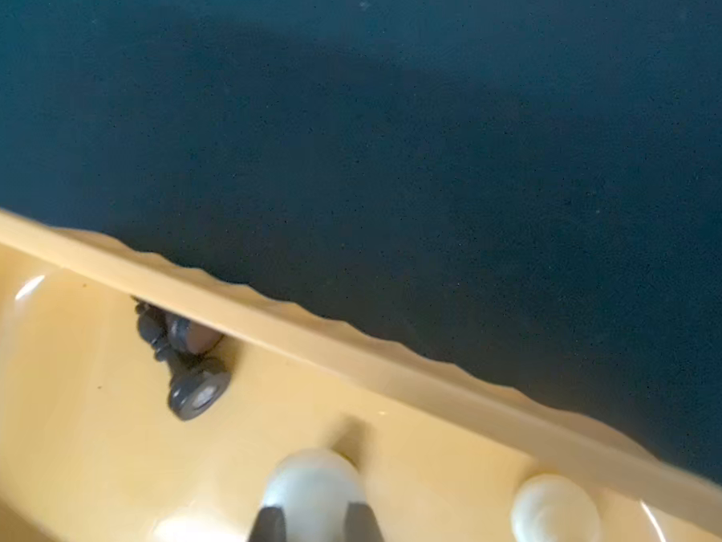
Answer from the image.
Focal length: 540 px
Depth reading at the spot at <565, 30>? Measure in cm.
15.3
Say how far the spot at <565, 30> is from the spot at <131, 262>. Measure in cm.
12.8
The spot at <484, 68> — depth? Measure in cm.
15.7
